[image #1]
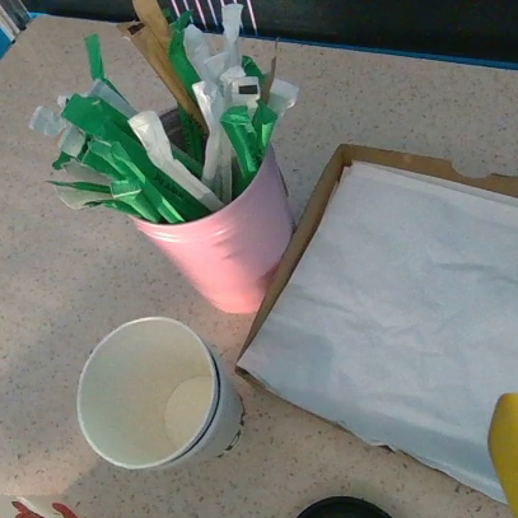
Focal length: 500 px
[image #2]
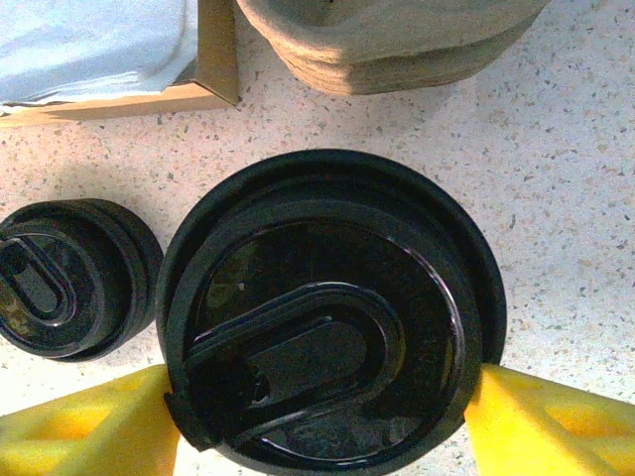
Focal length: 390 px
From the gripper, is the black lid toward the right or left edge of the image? left
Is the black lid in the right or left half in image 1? right
